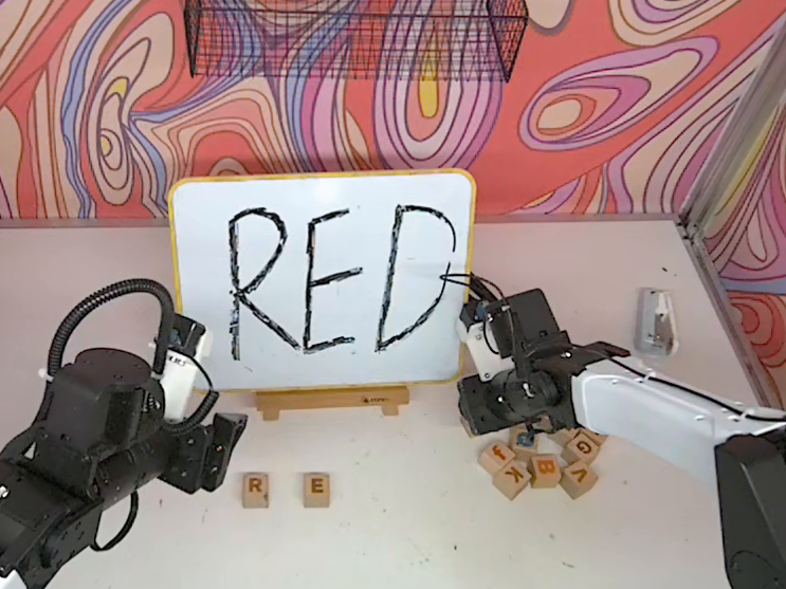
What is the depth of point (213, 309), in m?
0.921
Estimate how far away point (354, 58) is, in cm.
105.9
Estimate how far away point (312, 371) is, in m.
0.961
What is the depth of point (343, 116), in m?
1.127
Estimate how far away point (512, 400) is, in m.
0.804
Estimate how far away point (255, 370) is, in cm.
95.7
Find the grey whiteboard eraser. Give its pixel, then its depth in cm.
(657, 312), 108.6 cm
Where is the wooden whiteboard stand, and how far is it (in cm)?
(270, 403), 96.7 cm
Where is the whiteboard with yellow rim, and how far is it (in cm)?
(294, 279), 91.4 cm
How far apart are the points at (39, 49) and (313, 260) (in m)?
0.480
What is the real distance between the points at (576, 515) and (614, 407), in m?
0.337
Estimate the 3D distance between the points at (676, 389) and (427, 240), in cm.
35.6
